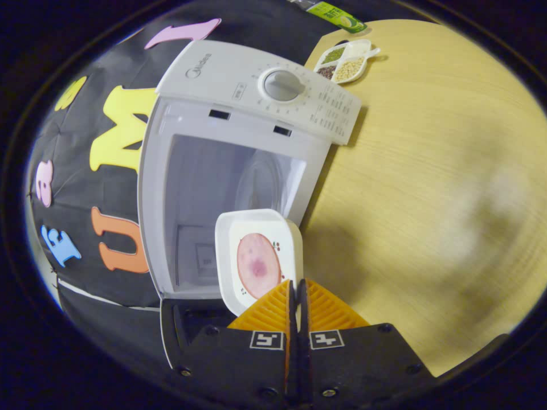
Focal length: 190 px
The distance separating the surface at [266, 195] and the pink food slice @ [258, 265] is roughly 6.9 inches.
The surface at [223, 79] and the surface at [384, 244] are 9.9 inches apart.
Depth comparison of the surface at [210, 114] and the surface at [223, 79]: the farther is the surface at [210, 114].
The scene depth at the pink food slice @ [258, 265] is 7.9 inches.
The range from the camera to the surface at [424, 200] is 5.4 inches.
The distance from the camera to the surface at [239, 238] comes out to 9.4 inches.
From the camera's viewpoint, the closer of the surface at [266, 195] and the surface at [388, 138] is the surface at [388, 138].
